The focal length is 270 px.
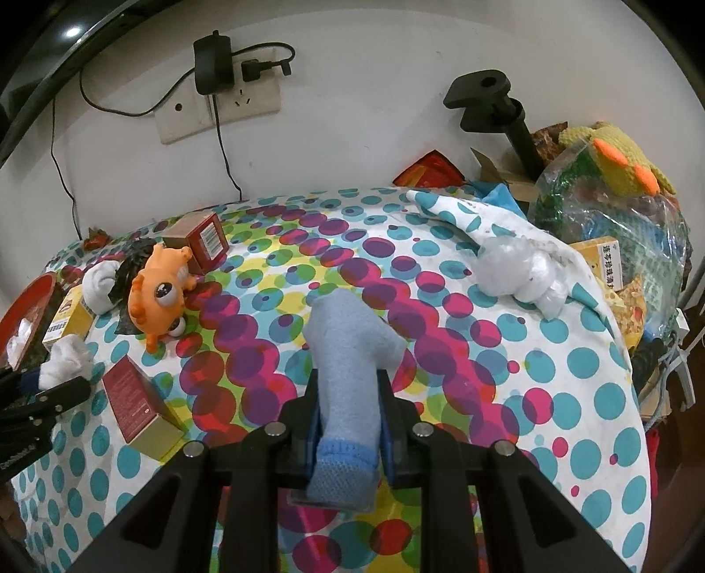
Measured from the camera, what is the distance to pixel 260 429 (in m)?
0.07

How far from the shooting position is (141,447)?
3.85 inches

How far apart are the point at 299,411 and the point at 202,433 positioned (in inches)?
3.40

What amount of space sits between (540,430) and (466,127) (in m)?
0.30

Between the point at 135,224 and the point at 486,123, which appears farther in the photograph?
the point at 135,224

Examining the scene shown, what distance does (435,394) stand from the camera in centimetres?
13.5

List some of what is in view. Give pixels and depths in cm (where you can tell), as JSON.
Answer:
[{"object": "light blue sock", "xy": [347, 370], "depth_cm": 9.6}, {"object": "black stand", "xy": [506, 115], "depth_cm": 19.4}, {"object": "crumpled white wad", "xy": [515, 273], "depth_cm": 15.4}, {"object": "knitted yellow toy", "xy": [617, 176]}]

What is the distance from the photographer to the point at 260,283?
21.1 centimetres

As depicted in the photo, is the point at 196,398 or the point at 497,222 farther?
the point at 497,222

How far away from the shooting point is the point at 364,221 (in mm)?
265

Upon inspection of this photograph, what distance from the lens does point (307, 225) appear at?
0.27 m

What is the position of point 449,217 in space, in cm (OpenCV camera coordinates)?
(9.0, -7.7, 21.9)

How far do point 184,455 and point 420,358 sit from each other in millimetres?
130

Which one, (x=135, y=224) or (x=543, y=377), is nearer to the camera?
(x=543, y=377)

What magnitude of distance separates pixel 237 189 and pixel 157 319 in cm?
24.0

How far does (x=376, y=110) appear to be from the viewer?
258 millimetres

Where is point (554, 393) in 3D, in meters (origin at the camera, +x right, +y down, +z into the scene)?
(0.125, 0.054, 0.122)

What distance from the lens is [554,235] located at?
0.713ft
